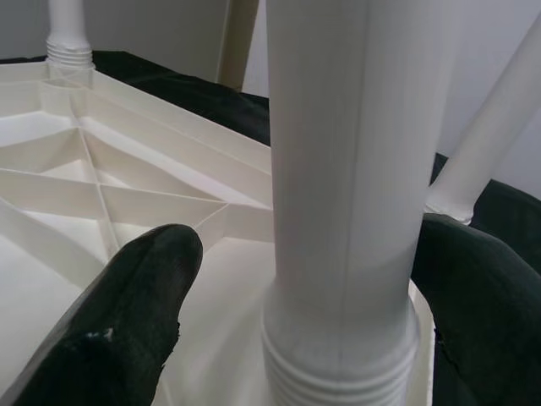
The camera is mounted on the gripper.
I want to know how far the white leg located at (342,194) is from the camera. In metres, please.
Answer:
0.063 m
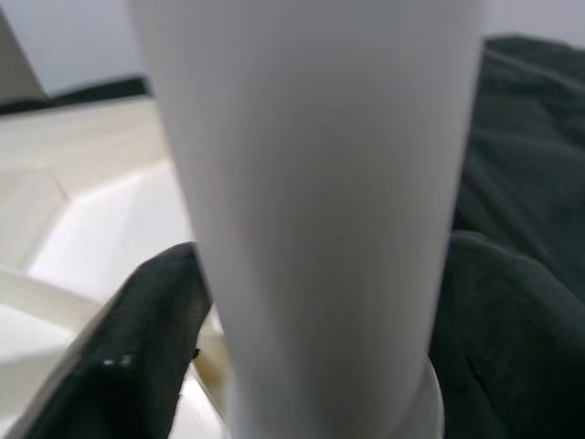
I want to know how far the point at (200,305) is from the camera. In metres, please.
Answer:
0.071 m
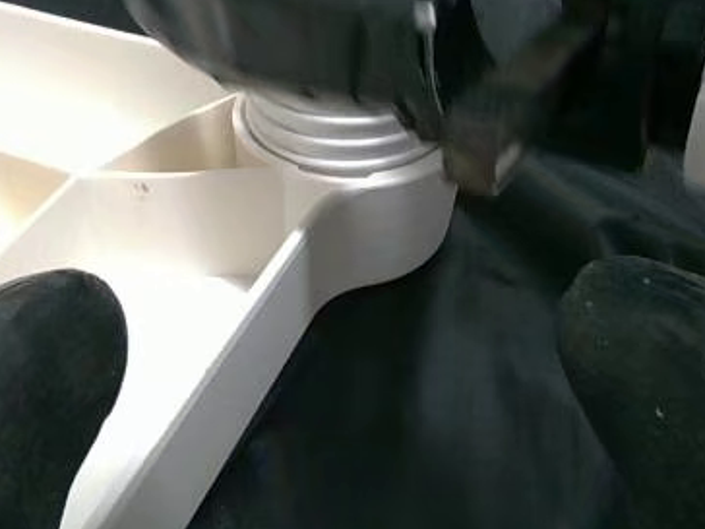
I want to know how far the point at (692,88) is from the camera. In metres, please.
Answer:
0.105 m
